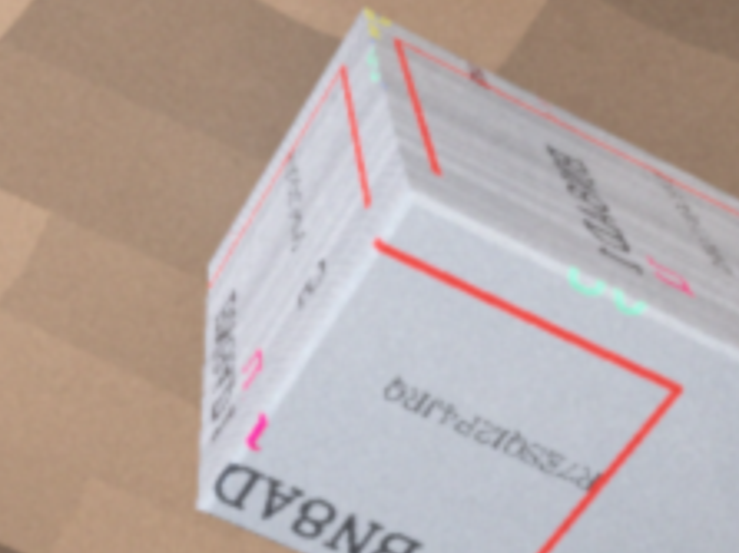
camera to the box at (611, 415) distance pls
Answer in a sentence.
That's 0.141 m.
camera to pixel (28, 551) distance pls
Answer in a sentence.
That's 0.216 m.
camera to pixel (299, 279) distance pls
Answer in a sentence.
That's 0.147 m.
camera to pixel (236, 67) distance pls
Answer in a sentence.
That's 0.177 m.
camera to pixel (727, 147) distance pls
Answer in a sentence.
That's 0.189 m.
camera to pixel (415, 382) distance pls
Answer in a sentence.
That's 0.137 m.
